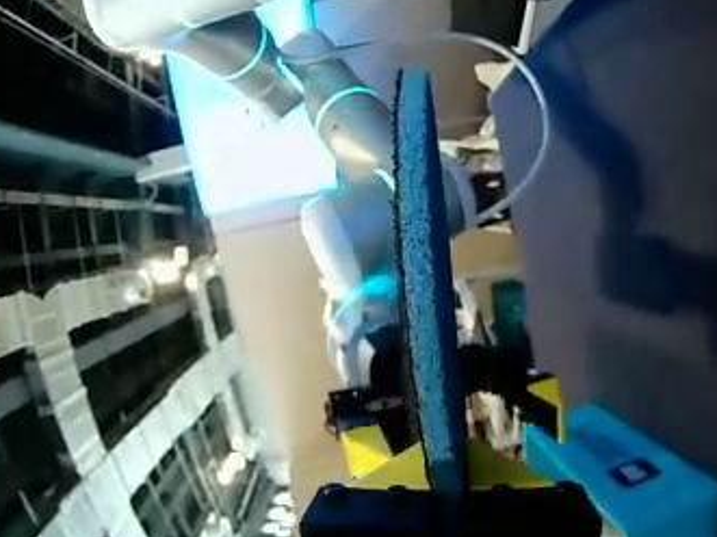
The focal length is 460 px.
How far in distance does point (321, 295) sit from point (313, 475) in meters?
1.152

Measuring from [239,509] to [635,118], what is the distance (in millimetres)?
7347

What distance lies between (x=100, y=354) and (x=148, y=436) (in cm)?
120.9

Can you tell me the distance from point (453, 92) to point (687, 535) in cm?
202.9

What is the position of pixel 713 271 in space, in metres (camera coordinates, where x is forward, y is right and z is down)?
(0.358, 0.351, 0.004)

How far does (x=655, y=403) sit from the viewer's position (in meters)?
0.503

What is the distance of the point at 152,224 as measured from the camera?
20.944ft

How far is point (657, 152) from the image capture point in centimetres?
42.2

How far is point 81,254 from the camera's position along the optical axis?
481.6 centimetres

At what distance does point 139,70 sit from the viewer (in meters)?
5.812

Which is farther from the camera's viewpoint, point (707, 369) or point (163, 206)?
point (163, 206)

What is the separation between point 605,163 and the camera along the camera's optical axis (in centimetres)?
54.4

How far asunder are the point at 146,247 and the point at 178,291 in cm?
89.7

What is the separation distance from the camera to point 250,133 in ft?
6.185

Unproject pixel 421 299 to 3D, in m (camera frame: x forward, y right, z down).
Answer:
(0.085, 0.012, 0.006)

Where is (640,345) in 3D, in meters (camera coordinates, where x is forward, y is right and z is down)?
(0.529, 0.376, 0.108)

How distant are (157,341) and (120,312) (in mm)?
901

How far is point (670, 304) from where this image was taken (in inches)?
17.60

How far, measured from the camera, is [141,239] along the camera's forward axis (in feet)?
19.989

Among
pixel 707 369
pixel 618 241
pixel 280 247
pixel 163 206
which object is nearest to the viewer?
pixel 707 369

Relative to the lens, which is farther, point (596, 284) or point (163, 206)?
point (163, 206)

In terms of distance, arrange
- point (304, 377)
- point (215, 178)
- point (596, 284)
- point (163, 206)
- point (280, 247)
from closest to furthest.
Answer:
point (596, 284) < point (215, 178) < point (280, 247) < point (304, 377) < point (163, 206)

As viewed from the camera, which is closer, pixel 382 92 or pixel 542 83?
pixel 542 83
